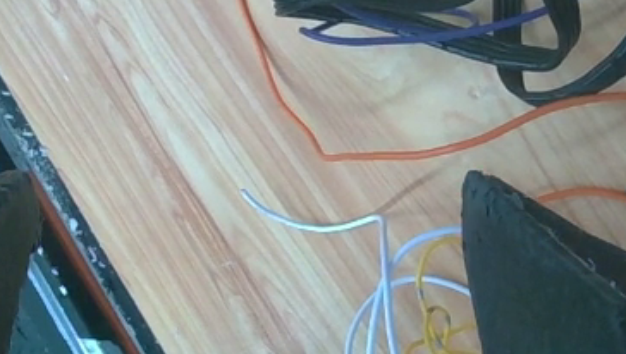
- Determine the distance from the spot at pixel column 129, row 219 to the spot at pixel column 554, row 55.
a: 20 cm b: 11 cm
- a
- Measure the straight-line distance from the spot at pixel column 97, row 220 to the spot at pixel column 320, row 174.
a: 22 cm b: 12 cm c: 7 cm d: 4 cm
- b
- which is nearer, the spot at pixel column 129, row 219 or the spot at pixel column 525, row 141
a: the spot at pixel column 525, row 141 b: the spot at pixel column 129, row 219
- a
